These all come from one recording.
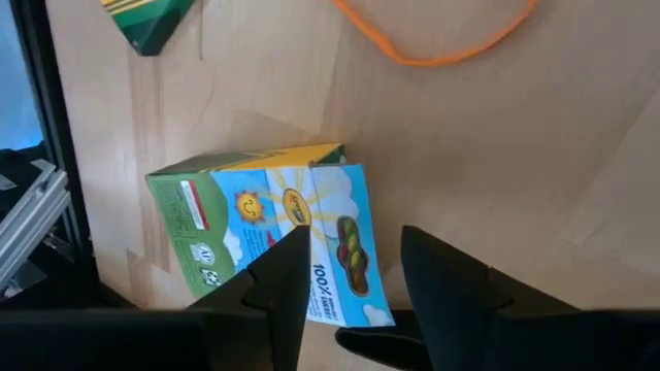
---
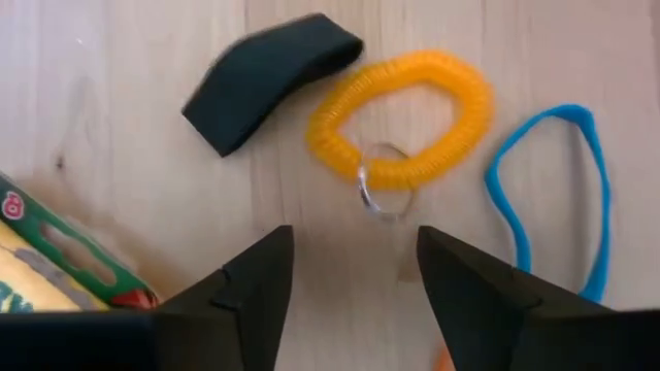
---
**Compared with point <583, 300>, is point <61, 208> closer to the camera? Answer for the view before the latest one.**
no

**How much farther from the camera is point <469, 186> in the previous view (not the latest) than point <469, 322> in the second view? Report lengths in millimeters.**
44 mm

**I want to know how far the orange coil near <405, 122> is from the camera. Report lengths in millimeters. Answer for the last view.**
115 mm

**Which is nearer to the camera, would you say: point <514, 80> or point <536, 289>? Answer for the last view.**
point <536, 289>

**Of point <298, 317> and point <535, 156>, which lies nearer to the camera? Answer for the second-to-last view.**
point <298, 317>

